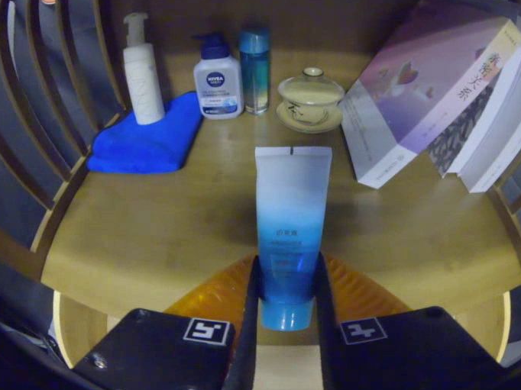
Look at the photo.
Operator: what is distance of the countertop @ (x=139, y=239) to the camera
[A] 9.1cm [B] 18.3cm [C] 36.9cm
Robot: B
Operator: Let's figure out how wide the tube is.
[A] 12.0cm [B] 6.1cm [C] 3.1cm [D] 1.6cm
Robot: C
Operator: camera to the cup distance pls
[A] 113.2cm [B] 55.5cm [C] 27.2cm
Robot: C
Operator: In three-dimensional space, how far apart are the cup @ (x=309, y=100) and the tube @ (x=292, y=217)?
[A] 5.5cm [B] 10.3cm [C] 19.5cm [D] 36.8cm
Robot: C
